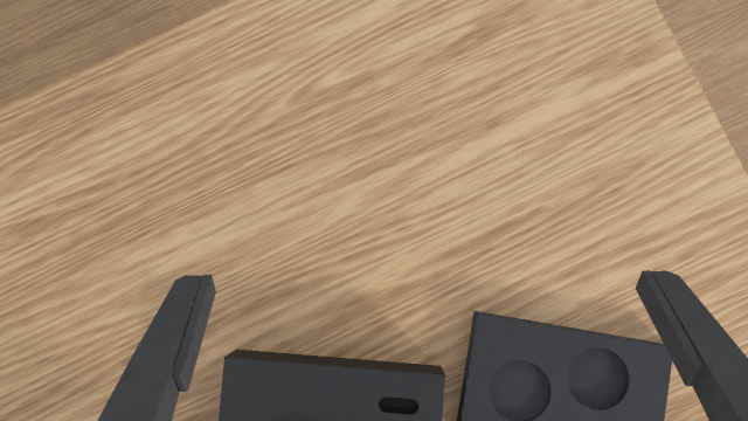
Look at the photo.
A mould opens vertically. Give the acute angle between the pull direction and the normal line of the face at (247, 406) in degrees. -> 0
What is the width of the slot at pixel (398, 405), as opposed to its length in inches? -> 0.3
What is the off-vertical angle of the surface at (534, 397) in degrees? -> 90
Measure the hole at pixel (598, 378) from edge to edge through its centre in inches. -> 1.3
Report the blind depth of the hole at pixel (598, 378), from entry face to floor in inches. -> 0.2
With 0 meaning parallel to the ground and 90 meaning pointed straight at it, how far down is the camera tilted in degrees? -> 86
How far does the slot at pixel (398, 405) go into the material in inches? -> 0.5
